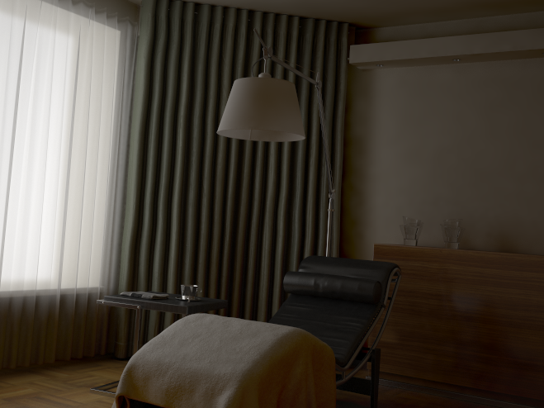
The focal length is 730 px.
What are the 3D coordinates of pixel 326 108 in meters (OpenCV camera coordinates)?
(0.39, -0.69, 5.26)

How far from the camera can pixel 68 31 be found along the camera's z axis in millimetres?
4407

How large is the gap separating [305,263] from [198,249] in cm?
88

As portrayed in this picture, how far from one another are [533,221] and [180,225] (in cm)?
230

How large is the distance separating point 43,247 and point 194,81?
5.09 feet

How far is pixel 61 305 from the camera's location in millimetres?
4507

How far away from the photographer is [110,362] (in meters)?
4.77

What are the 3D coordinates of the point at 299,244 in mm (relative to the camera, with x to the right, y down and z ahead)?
(187, 278, 5157)

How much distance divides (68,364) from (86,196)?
1.07 m

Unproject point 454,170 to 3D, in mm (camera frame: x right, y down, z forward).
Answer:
(1236, -231, 5077)

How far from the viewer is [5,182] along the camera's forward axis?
4.04 metres

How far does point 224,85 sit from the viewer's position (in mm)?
5047

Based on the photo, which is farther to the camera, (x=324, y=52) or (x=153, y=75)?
(x=324, y=52)

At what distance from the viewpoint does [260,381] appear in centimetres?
294

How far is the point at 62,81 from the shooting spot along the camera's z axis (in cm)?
439

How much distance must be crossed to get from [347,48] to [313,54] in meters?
0.30

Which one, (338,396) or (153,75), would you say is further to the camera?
(153,75)

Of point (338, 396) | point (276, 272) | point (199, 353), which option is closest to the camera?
point (199, 353)

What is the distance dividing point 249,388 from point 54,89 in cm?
239

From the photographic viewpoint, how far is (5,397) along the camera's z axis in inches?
143

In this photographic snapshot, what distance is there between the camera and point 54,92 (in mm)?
4355

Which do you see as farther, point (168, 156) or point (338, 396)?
point (168, 156)

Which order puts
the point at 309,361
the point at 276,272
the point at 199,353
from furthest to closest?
the point at 276,272 > the point at 309,361 > the point at 199,353
